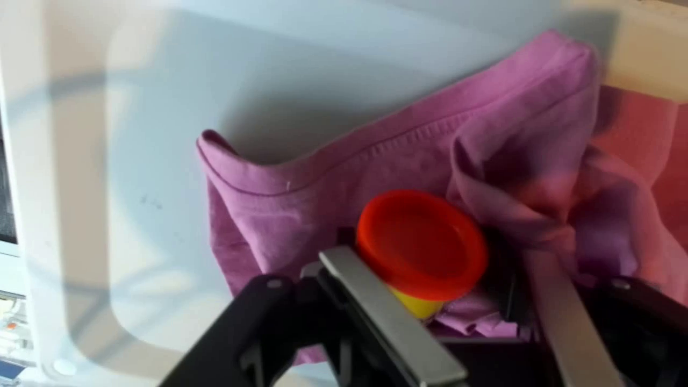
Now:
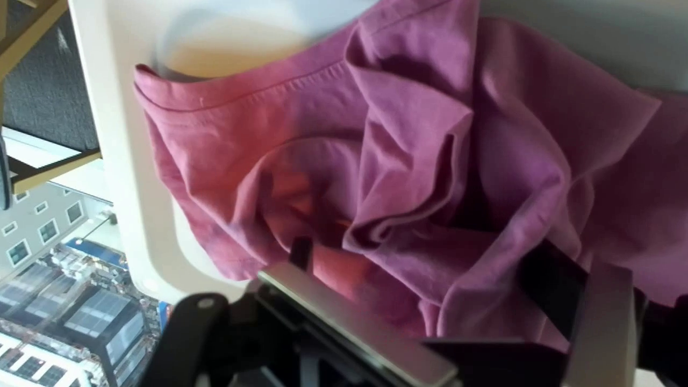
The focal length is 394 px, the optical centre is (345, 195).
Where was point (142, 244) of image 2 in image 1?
[58, 314]
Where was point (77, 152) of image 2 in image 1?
out of view
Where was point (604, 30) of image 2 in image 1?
[600, 44]
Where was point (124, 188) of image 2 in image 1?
[41, 238]
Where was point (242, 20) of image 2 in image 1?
[225, 26]
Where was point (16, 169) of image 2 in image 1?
out of view
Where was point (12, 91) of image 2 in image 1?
out of view
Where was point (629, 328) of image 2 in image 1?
on the gripper
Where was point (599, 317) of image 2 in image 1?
on the gripper
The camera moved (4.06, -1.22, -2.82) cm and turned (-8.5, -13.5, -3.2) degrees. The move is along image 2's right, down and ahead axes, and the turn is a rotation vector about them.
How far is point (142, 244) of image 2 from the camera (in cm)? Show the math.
In image 1: (58, 314)
Lens distortion: small
Without the rotation = (58, 314) rotated by (8.5, 13.5, 3.2) degrees = (183, 230)
Shift in x = 183 − 142 = 41 px
Pixels from centre = 183 − 345 = -162 px
Depth = (focal length × move right − pixels from centre × move ahead) ÷ shift = (394 × 4.06 − (-162) × (-2.82)) ÷ 41 = (1599.64 − 456.84) ÷ 41 = 1142.8 ÷ 41 = 27.9 cm
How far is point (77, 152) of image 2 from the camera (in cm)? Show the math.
In image 1: out of view, so can't triangulate
Depth ≈ 153.6 cm
